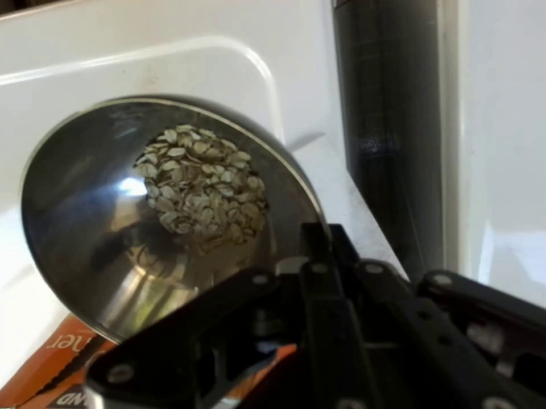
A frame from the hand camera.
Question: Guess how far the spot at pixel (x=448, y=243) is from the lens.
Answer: I'd say 29.9cm.

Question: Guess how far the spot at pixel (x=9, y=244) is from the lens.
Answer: I'd say 35.2cm.

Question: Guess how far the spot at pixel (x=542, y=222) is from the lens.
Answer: I'd say 25.9cm.

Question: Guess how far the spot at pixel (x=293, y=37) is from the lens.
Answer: I'd say 23.9cm.

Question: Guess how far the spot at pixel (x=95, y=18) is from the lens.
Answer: I'd say 25.4cm.

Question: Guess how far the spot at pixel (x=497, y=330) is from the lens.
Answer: I'd say 10.9cm.

